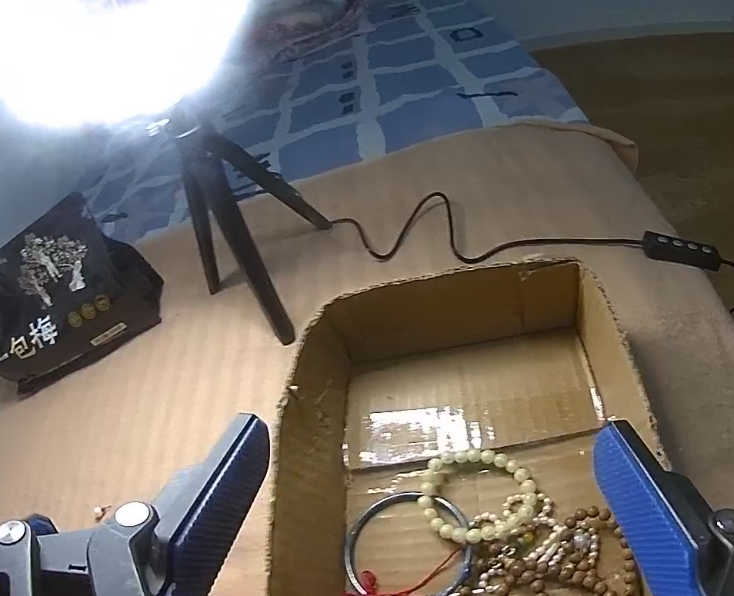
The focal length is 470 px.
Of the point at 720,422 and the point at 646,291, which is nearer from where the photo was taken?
the point at 720,422

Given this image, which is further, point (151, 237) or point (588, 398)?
point (151, 237)

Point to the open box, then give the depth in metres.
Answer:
(301, 494), 0.232 metres

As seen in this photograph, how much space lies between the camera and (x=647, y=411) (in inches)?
6.98

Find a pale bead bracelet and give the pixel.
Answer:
[479, 494]

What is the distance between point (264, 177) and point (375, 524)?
284mm

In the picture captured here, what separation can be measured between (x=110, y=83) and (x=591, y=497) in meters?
0.392

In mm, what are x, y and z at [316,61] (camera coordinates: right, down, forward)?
(-117, -490, 900)

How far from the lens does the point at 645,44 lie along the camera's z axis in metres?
1.277

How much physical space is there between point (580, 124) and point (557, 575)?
45.4 cm

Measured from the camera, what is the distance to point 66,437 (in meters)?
0.384

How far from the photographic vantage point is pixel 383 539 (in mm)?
240

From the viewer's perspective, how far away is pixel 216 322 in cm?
41.8

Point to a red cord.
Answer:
(368,584)

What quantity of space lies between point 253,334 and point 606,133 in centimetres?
40.6

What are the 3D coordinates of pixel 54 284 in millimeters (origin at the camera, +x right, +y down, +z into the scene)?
(-316, -11, 400)

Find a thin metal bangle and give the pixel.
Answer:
[356, 548]

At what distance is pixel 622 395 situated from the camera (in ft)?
0.684

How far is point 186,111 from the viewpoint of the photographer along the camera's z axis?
1.013ft

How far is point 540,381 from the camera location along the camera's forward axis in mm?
268

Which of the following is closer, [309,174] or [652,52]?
[309,174]
